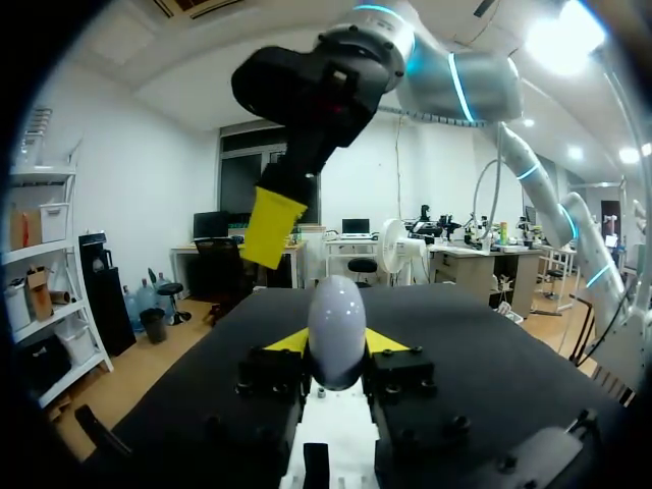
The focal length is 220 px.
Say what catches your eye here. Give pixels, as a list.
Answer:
- case [336, 328]

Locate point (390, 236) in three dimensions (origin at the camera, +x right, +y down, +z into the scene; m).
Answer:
(0.312, -0.070, 1.192)

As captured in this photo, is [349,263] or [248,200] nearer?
[349,263]

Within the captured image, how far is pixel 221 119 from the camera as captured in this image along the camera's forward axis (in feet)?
7.553

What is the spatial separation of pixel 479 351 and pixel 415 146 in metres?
2.937

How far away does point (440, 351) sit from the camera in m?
0.306

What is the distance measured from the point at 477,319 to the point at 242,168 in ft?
11.040

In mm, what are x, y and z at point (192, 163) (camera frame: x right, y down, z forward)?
(-2030, -1212, 2356)

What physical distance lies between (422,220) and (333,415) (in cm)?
195.0

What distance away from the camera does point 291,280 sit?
2149mm

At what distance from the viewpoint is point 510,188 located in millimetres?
2287

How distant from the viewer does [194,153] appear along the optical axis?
236.3cm

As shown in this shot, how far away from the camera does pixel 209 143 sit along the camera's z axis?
266.8cm

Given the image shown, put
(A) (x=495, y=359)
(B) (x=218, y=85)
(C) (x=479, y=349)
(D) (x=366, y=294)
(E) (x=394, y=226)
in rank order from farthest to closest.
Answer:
(B) (x=218, y=85)
(E) (x=394, y=226)
(D) (x=366, y=294)
(C) (x=479, y=349)
(A) (x=495, y=359)

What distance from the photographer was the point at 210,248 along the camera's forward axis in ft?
5.348

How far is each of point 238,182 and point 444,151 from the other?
3038mm

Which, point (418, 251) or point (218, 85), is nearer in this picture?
point (418, 251)

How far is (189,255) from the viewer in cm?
240.7
